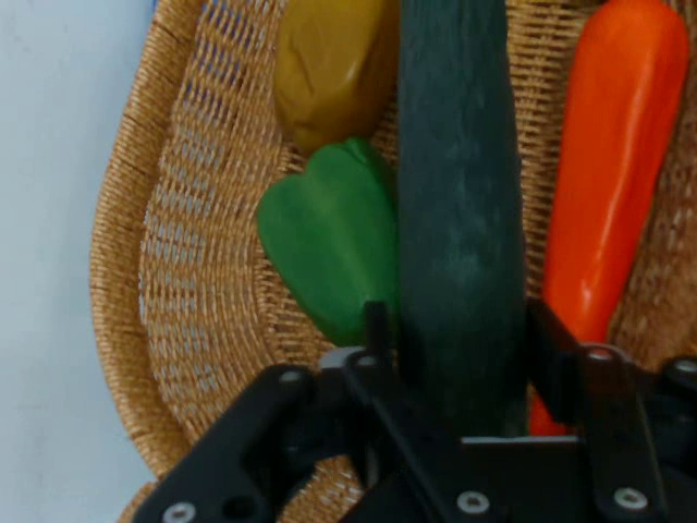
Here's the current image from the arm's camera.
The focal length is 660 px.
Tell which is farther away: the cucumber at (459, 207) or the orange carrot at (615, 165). The more distant is the orange carrot.
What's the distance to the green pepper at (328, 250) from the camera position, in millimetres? I'd say 258 millimetres.
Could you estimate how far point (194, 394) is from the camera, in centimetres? 31.6 centimetres.
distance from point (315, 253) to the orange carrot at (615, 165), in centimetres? They're about 11.8 centimetres apart.
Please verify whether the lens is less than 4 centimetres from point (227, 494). No.
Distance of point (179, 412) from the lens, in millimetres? Close to 306 millimetres.
